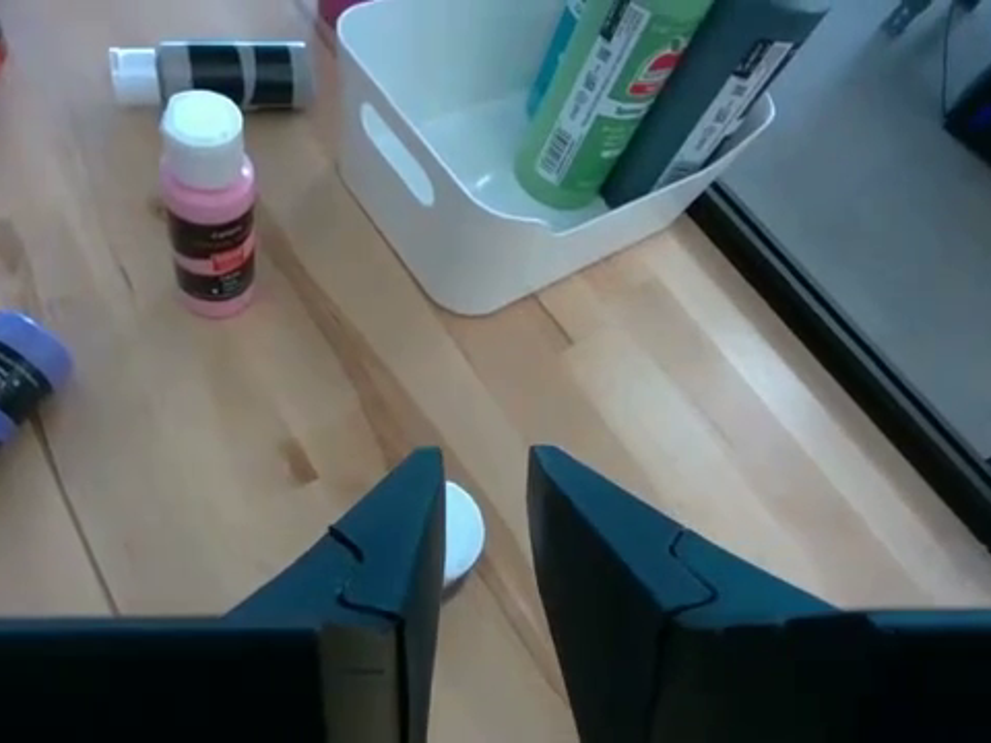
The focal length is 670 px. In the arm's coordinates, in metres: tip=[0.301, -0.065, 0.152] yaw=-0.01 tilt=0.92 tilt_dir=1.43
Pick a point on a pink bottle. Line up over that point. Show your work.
Pink bottle: at (207, 174)
Spot straight below the gripper: (388, 643)
Gap right in the image ~ -0.077 m
Gap up in the image ~ 0.134 m
Image right, in the arm's axes = (cos(yaw), sin(yaw)) = (cos(-0.01), sin(-0.01)) = (1.000, -0.010)
Image up, in the arm's axes = (-sin(yaw), cos(yaw)) = (0.010, 1.000)
Move = gap right * image right + gap up * image up = -0.077 * (1.000, -0.010) + 0.134 * (0.010, 1.000) = (-0.076, 0.135) m
New position = tip + move = (0.301, -0.065) + (-0.076, 0.135) = (0.225, 0.070) m
Distance to move = sqrt((-0.076)**2 + 0.135**2) = 0.155 m
Lined up already (within 0.02 m)? 0.155 >= 0.02, so no
